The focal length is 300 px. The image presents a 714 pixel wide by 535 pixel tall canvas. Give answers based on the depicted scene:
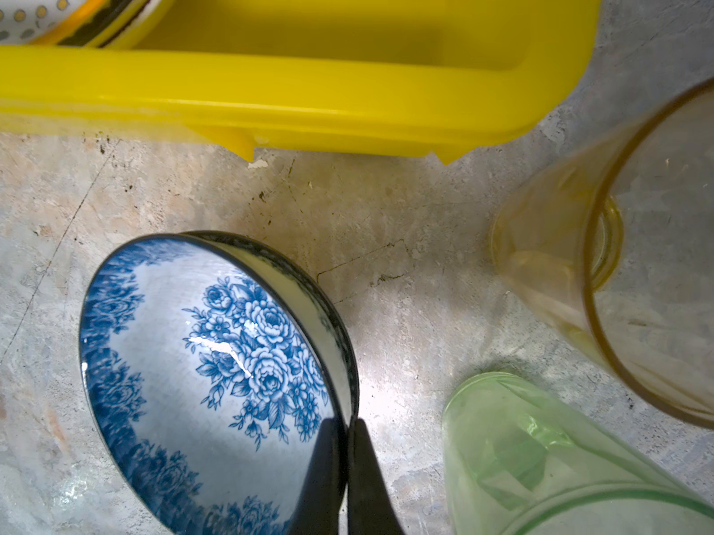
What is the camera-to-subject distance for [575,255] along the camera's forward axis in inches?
3.10

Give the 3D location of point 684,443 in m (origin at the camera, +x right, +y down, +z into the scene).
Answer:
(0.179, 0.090, 0.175)

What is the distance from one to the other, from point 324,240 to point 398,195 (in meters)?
0.047

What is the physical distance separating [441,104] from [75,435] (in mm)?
277

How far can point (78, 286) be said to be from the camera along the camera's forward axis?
18.0cm

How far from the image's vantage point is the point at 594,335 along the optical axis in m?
0.079

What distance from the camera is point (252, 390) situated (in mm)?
152

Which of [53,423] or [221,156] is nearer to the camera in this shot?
[221,156]

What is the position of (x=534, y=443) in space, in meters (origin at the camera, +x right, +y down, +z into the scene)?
(0.061, 0.057, 0.109)

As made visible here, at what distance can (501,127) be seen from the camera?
0.068 metres

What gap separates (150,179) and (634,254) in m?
0.265

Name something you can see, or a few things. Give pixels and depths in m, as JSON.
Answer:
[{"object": "blue floral bowl", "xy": [203, 370], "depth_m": 0.149}, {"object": "amber cup", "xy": [644, 277], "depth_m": 0.162}]

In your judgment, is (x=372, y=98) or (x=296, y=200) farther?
(x=296, y=200)

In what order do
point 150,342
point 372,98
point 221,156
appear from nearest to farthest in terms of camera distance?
1. point 372,98
2. point 150,342
3. point 221,156

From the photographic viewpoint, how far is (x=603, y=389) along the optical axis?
174 mm

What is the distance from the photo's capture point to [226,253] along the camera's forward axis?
0.092m

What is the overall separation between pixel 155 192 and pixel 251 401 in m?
0.125

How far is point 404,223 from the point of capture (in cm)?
16.7
